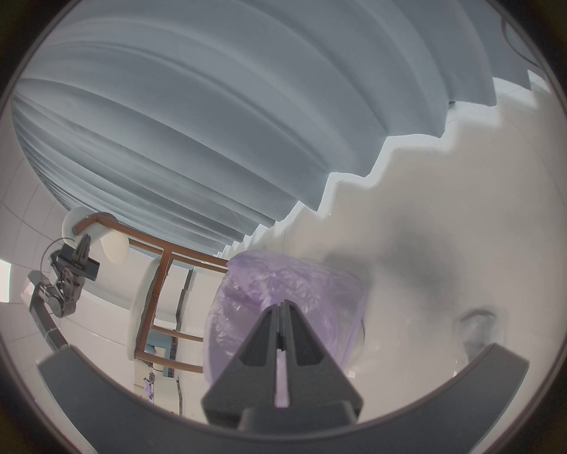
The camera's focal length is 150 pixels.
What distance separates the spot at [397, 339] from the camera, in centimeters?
Approximately 19.2 cm.
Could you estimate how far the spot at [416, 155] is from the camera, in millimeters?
Approximately 266 mm.
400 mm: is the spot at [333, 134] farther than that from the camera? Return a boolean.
False
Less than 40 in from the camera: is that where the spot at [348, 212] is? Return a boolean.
True
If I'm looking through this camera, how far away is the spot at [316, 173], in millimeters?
Approximately 457 mm.
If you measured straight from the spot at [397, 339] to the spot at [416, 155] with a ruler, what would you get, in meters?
Approximately 0.393 m.
